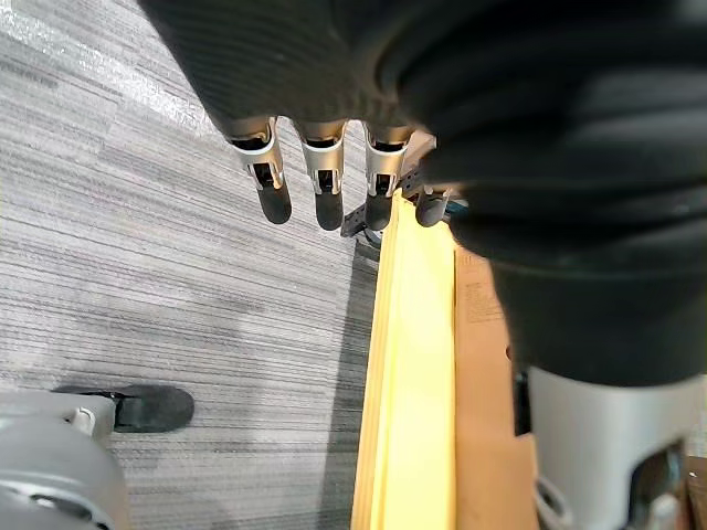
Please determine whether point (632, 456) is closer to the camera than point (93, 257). Yes
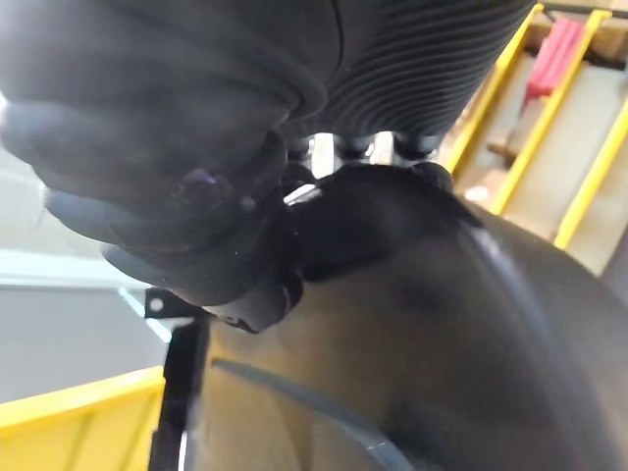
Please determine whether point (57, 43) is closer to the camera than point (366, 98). Yes
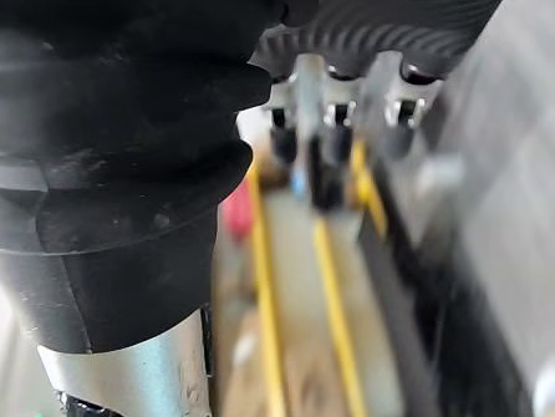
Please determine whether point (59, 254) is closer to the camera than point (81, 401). Yes
